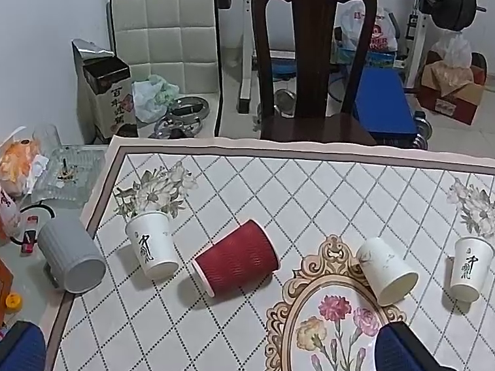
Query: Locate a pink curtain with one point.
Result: not visible
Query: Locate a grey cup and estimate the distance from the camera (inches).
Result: (72,254), 22 in
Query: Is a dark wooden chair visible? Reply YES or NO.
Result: YES
